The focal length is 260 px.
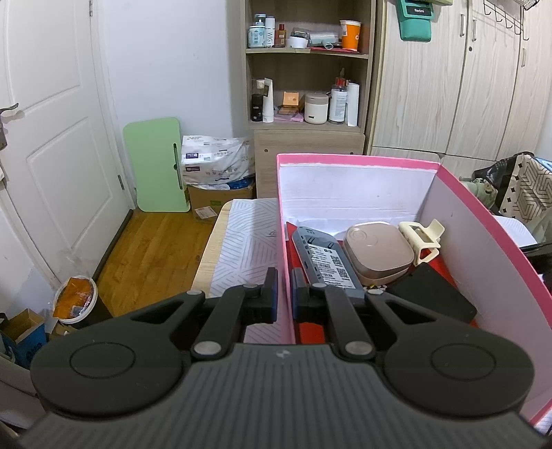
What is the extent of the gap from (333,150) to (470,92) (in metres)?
0.723

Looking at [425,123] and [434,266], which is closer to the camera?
[434,266]

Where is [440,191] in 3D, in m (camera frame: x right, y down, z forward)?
(0.206, -0.027, 0.283)

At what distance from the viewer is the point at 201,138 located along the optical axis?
1238 mm

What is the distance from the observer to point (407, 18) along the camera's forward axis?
2.114ft

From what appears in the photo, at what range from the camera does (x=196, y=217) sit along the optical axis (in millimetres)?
1491

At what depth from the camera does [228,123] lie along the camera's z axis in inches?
53.30

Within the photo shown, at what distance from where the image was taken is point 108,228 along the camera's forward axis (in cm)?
130.6

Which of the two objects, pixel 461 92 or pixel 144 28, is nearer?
pixel 461 92

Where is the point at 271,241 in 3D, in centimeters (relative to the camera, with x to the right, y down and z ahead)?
(-1.1, 3.6, 32.5)

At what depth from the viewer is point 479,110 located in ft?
2.836

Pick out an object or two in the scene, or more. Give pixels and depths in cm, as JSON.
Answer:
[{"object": "grey battery pack", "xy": [324, 259], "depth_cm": 26.1}, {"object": "rose-beige square case", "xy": [378, 250], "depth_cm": 26.9}, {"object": "pink box", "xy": [483, 242], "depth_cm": 20.6}]

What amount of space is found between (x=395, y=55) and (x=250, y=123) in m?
0.673

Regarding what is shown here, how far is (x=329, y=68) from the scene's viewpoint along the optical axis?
1.108 m

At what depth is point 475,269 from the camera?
0.705 feet

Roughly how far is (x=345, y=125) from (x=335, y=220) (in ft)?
2.835

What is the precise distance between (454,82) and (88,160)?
1838mm

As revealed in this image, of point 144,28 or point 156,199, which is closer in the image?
point 144,28
